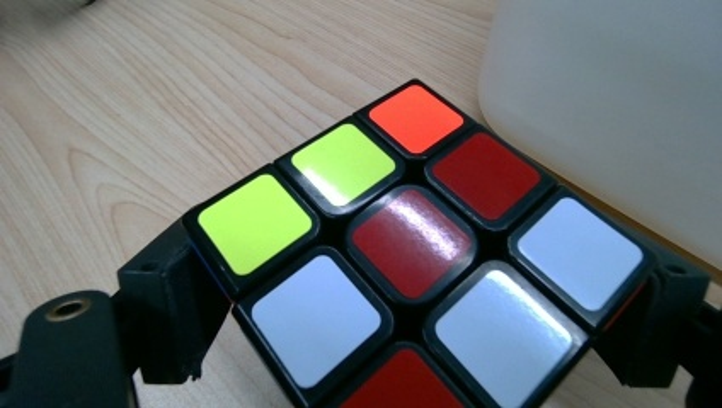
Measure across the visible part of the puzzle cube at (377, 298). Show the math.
Physical size ≈ 6.5 cm
Edges: (267, 364), (564, 187)
Apparent size = √((564 − 267)² + (364 − 187)²) = 346 px
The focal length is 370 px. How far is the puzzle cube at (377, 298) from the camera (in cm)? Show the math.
Distance from the camera = focal length × physical size ÷ apparent size = 370 × 6.5 ÷ 346 = 7.0 cm
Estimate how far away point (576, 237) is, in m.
0.070
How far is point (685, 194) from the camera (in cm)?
11.4
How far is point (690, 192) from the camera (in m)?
0.113
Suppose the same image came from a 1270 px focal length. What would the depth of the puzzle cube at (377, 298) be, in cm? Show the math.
Distance from the camera = focal length × physical size ÷ apparent size = 1270 × 6.5 ÷ 346 = 23.9 cm
